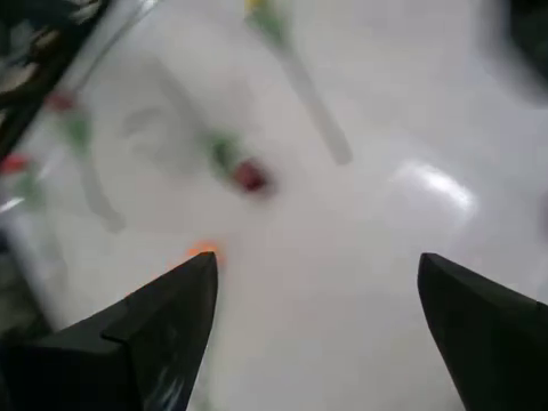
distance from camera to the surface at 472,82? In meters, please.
The z-distance from the camera to the surface at 472,82 is 0.371m.
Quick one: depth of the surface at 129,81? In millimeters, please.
The surface at 129,81 sits 639mm from the camera.
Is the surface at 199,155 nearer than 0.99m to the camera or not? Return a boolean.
True
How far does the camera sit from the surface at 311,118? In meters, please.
The z-distance from the camera to the surface at 311,118 is 0.454m.
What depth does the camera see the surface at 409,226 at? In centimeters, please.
The depth of the surface at 409,226 is 37.3cm.
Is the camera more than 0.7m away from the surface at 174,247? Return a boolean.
False
